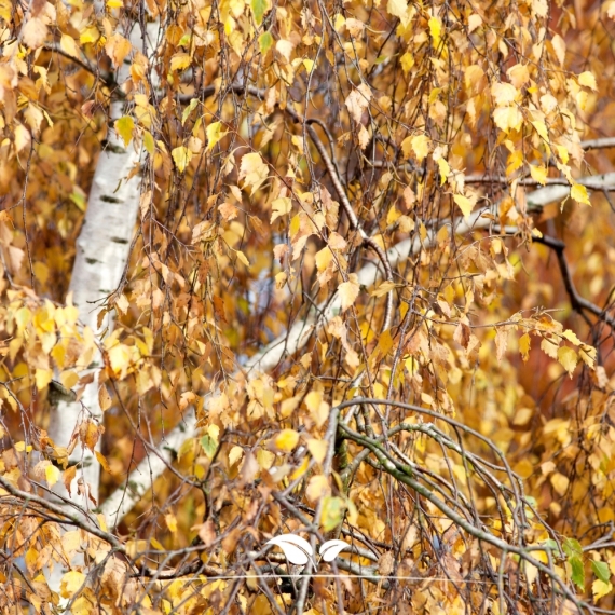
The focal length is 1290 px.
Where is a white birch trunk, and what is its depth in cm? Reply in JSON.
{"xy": [99, 285], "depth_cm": 175.0}
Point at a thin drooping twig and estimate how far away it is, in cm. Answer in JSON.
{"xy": [442, 506], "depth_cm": 121.1}
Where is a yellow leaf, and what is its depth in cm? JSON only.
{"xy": [254, 171], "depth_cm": 145.7}
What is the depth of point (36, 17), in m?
1.30
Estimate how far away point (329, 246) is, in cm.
146.0
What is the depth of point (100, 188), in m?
1.75
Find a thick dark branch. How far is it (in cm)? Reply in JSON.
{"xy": [82, 64], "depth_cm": 176.7}
